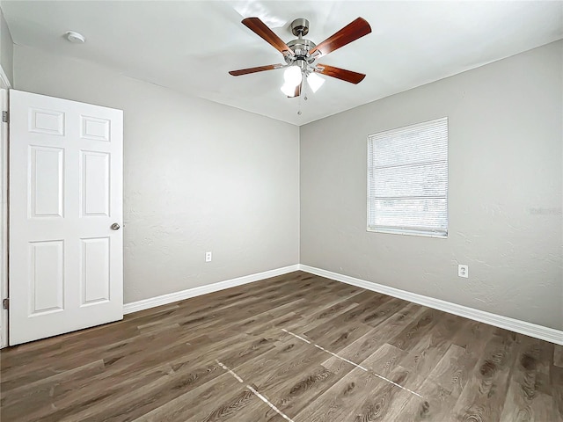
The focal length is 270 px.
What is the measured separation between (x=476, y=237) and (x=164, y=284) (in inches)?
136

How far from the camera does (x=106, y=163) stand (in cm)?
264

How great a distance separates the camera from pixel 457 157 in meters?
2.88

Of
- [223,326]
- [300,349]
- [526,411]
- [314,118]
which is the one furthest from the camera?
[314,118]

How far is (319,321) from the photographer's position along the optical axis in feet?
8.98

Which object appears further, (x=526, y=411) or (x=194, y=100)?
(x=194, y=100)

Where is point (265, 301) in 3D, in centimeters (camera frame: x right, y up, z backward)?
(-20, -110, -326)

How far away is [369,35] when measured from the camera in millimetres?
2244

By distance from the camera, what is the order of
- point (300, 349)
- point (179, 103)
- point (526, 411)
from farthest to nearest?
point (179, 103) > point (300, 349) > point (526, 411)

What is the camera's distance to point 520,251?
249 centimetres

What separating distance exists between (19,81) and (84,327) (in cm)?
230

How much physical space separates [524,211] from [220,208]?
3307mm

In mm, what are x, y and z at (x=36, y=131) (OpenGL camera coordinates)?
(-2092, 680, -2307)

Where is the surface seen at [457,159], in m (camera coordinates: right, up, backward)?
(1.88, 0.55, -2.88)

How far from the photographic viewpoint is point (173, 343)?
2309 mm

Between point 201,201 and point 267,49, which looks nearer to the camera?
point 267,49

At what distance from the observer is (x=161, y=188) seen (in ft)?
10.5

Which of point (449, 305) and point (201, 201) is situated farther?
point (201, 201)

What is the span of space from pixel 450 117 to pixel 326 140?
68.3 inches

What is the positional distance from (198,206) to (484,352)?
3245 mm

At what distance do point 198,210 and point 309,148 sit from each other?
7.01 feet

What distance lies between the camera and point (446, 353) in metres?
2.14

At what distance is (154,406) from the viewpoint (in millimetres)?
1592
